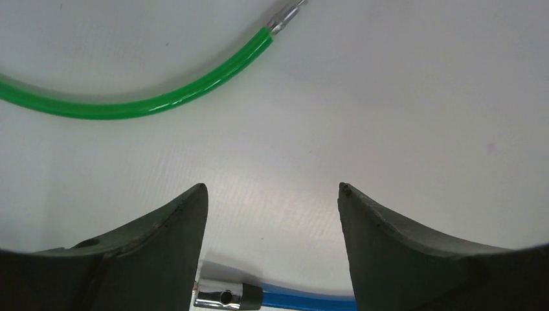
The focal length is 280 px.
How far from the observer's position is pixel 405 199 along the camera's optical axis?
249 millimetres

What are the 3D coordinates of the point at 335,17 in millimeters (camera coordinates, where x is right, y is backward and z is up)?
(43, -202, 102)

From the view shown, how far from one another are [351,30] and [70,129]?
0.229 meters

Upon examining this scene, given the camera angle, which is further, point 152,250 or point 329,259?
point 329,259

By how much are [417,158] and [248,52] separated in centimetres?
16.4

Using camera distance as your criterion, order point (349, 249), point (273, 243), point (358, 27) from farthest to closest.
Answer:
point (273, 243), point (358, 27), point (349, 249)

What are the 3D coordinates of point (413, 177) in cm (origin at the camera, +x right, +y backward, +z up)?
(12.0, -24.3, -1.8)

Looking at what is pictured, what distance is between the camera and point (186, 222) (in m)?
0.113

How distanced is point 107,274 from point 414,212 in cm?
25.4

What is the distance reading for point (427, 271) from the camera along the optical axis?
0.062m

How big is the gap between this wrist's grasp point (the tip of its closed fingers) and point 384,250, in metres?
0.073

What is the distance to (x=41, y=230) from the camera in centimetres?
24.2

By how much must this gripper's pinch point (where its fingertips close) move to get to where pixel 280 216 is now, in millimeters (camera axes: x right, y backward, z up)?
(6, -99, -35)

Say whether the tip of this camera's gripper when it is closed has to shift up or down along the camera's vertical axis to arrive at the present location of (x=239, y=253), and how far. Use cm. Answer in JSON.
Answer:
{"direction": "down", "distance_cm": 7.2}

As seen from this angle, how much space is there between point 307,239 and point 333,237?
25 millimetres

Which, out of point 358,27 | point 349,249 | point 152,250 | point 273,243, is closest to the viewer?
point 152,250

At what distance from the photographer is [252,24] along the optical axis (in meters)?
0.200

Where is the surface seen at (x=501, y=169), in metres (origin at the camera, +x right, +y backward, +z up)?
(0.200, -0.244, -0.011)

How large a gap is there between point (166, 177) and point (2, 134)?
0.417 feet

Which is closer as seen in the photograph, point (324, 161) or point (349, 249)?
point (349, 249)

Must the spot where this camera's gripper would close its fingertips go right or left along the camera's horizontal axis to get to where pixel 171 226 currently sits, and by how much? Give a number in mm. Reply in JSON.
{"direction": "left", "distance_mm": 35}

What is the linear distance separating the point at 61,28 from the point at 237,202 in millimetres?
182

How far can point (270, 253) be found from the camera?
25.9cm

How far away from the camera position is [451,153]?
0.237 meters

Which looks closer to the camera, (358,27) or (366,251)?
(366,251)

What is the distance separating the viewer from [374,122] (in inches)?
8.91

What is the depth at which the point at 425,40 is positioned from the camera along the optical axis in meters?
0.209
